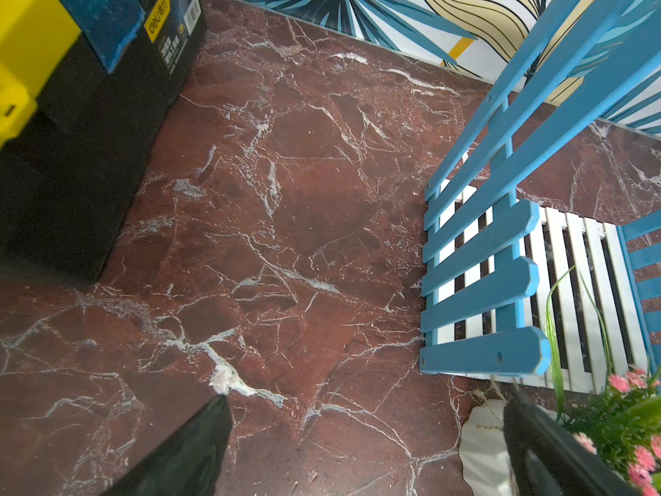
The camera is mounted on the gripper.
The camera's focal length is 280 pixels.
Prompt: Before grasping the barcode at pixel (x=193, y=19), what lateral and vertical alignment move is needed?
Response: 0.200 m to the left, 0.162 m up

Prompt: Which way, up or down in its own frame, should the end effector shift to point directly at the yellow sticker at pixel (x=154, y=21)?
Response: up

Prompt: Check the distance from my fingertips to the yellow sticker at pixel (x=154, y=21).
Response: ~0.353 m

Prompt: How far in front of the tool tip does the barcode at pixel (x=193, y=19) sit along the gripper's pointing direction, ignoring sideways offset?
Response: ~0.332 m

